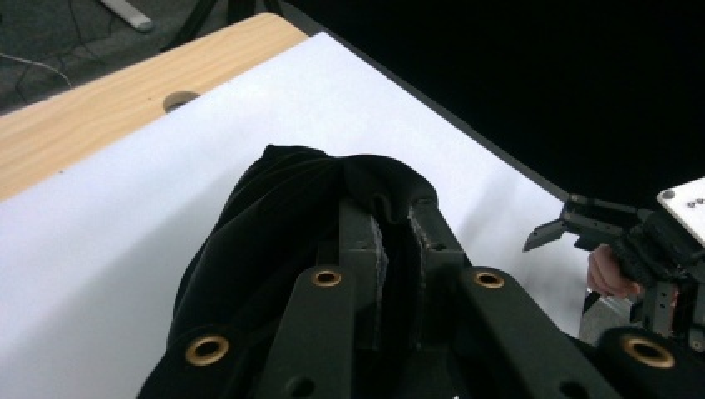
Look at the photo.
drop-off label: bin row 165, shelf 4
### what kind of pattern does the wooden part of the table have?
it has a light wood grain running along it.

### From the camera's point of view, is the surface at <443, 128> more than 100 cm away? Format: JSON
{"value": false}

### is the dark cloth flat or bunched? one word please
bunched

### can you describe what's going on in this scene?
a black gripper is holding a piece of bunched dark fabric over a white surface on a wooden table. off to the right there's another black mechanical gripper with part of a person's hand next to it. the background is mostly dark, with some floor and cables visible at the top left.

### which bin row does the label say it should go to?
it should go to bin row 165.

